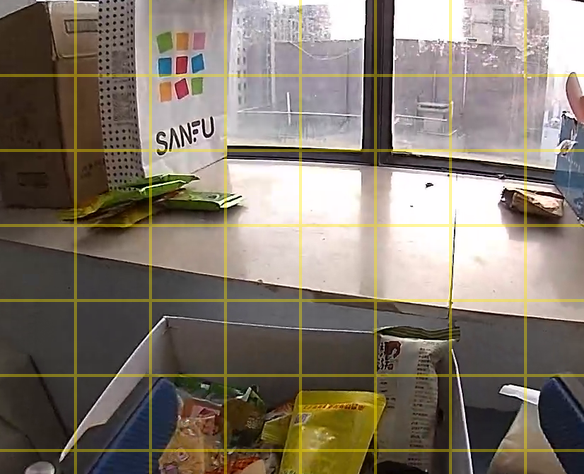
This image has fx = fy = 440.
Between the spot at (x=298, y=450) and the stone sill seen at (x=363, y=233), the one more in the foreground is the spot at (x=298, y=450).
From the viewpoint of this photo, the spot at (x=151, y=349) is 40.5 centimeters away.
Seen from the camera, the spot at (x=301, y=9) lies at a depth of 89.5 centimeters.
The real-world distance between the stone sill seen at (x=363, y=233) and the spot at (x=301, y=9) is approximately 60.1 centimeters.
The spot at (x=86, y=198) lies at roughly 78.0 centimeters from the camera.
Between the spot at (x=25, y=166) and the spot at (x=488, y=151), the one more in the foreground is the spot at (x=25, y=166).
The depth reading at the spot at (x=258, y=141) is 105.7 centimeters.
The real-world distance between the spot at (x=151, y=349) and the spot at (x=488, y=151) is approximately 79.0 centimeters.
